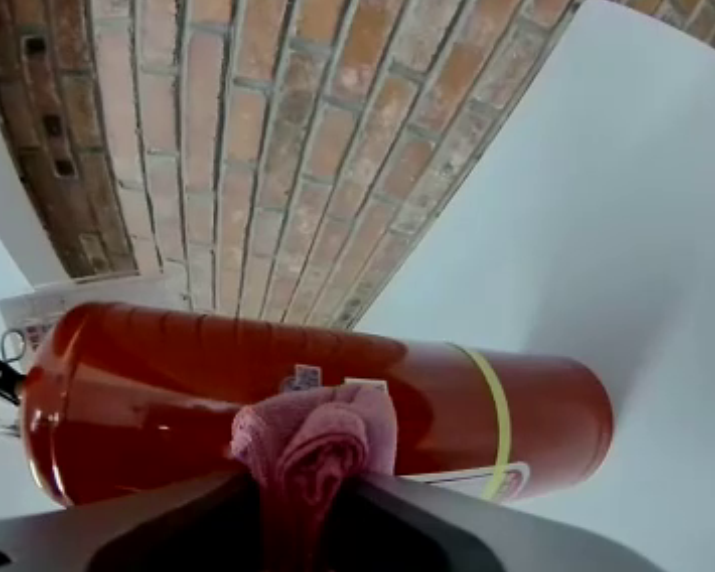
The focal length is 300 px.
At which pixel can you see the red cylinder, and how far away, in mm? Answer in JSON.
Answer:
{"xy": [168, 391], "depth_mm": 109}

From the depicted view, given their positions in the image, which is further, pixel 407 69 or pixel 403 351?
pixel 407 69

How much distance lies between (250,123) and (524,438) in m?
0.44

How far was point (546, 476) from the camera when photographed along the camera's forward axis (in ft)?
0.59

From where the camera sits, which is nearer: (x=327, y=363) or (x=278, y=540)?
(x=278, y=540)

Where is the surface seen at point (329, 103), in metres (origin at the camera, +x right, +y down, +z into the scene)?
(-0.029, -0.236, 0.369)

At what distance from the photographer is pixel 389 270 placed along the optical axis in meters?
0.65

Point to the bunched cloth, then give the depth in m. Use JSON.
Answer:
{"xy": [315, 466], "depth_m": 0.084}

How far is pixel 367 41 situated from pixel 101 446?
435 millimetres

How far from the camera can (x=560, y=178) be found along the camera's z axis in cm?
31.7

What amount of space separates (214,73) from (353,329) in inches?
25.89

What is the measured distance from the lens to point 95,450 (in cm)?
8.8

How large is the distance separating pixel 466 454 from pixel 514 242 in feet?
0.97

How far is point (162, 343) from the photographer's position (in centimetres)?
12.3

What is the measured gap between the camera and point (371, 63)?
1.098 ft

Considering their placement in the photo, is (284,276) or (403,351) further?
(284,276)

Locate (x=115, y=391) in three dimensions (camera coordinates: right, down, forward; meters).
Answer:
(-0.103, 0.044, 0.101)

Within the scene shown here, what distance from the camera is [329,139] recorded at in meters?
0.41

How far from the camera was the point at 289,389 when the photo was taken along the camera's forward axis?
13.0cm
